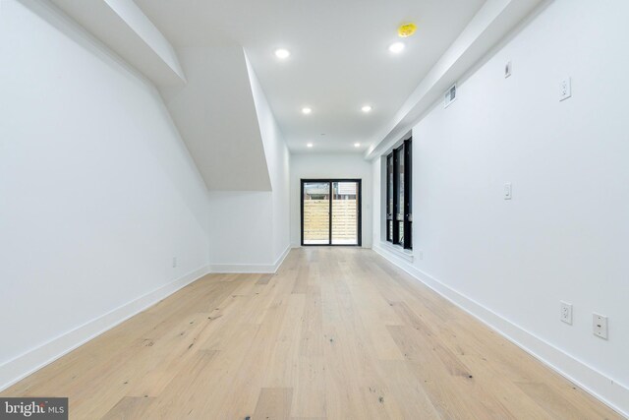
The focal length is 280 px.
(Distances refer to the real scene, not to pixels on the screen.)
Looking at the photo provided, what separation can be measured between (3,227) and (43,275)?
1.23 ft

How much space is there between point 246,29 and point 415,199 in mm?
3012

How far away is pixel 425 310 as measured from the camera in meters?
2.62

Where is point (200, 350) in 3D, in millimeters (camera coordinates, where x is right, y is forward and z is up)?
(-762, 1852, -943)

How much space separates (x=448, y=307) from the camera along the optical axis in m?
2.71

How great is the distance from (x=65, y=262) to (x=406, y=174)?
14.5 feet

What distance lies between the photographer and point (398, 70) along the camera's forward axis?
9.97 ft

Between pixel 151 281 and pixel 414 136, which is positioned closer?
pixel 151 281

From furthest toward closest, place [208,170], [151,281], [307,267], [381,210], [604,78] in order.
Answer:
1. [381,210]
2. [307,267]
3. [208,170]
4. [151,281]
5. [604,78]

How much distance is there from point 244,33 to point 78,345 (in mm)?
2745

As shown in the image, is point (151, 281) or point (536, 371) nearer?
point (536, 371)

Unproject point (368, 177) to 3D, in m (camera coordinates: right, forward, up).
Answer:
(1.42, 7.30, 0.86)

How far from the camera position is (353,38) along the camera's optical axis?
2.49 metres

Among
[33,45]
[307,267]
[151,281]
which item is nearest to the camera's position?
[33,45]

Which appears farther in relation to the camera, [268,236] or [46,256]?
[268,236]

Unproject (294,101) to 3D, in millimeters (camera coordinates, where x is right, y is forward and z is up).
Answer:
(-283, 3869, 1516)

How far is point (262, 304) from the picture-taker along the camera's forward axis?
2777 millimetres

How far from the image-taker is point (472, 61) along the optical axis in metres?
2.47

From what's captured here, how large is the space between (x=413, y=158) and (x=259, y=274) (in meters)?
2.88

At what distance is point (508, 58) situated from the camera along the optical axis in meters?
2.07

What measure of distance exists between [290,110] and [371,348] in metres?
3.46

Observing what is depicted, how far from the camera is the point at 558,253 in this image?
164 centimetres

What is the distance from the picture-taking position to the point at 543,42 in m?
1.74
